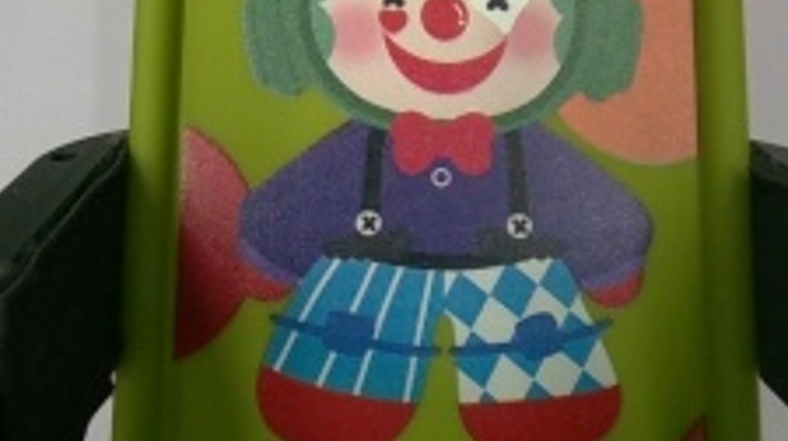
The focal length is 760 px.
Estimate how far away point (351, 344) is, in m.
0.076
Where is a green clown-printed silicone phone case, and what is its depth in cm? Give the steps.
Location: (439, 320)
Edge pixels: (134, 119), (744, 119)
Size in the image = 744 − 134 = 610 px
True size ≈ 6.4 cm
Distance from the camera = focal length × true size ÷ size in the image = 760 × 6.4 ÷ 610 = 8.0 cm
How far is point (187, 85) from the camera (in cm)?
8.1
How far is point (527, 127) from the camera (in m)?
0.080
